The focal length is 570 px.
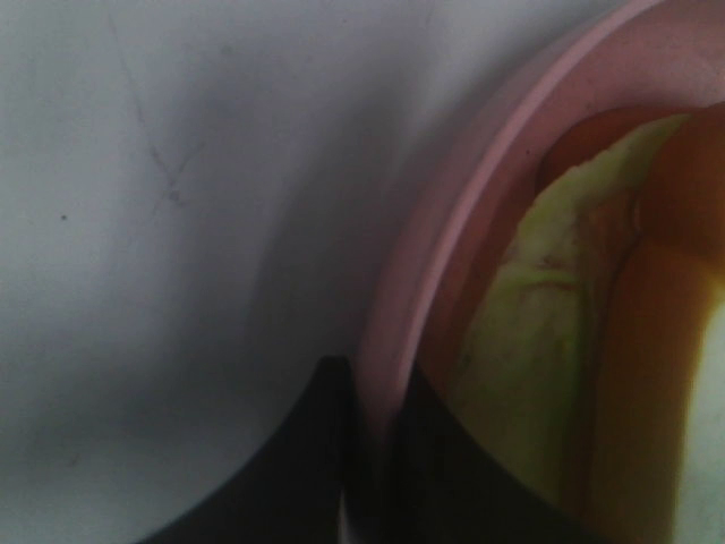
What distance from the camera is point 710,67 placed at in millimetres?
146

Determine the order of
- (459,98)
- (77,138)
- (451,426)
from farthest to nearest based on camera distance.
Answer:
(459,98) > (77,138) > (451,426)

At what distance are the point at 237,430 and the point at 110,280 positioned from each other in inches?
1.73

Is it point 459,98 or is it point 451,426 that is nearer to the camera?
point 451,426

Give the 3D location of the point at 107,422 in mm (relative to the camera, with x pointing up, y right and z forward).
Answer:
(-36, -53, 118)

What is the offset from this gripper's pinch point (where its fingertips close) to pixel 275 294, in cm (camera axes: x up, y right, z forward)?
(2.1, -2.0, 0.9)

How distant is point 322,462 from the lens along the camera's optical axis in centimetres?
7.7

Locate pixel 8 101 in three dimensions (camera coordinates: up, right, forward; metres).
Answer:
(0.027, -0.065, 0.105)

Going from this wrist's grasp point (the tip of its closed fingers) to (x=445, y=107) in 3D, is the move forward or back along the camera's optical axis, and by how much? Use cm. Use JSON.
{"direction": "forward", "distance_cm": 2.0}

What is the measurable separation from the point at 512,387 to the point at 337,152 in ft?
0.22

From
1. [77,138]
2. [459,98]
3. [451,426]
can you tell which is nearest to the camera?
[451,426]

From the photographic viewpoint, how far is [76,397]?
11.5 centimetres

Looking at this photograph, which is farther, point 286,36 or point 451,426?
point 286,36

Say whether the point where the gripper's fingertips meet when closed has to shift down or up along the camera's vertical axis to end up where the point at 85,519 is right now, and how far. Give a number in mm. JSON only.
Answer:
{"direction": "down", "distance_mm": 25}

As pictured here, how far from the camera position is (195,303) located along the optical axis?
124 millimetres

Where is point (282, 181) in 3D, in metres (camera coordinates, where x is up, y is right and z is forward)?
(0.015, -0.018, 0.129)

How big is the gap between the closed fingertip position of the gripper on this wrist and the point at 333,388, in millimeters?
22

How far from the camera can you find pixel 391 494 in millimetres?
94

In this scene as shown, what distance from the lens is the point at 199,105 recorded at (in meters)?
0.12

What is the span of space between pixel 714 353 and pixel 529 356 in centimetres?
3.4

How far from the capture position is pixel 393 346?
100 millimetres

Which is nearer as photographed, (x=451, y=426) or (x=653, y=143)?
(x=451, y=426)

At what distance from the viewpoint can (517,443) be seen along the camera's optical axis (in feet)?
0.41

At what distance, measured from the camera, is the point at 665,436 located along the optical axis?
10.8 cm

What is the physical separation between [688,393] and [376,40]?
0.325 feet

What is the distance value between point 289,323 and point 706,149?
9.5 centimetres

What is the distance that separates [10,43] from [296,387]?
0.09m
